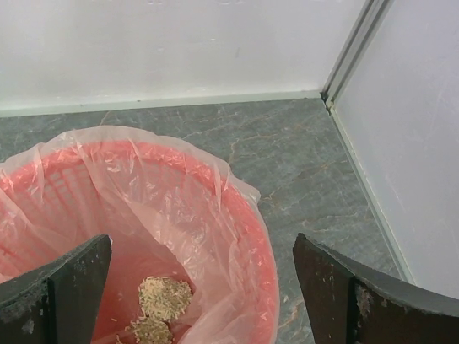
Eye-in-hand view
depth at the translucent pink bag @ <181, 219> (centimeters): 32.4
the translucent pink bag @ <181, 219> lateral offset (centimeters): 1.9 left
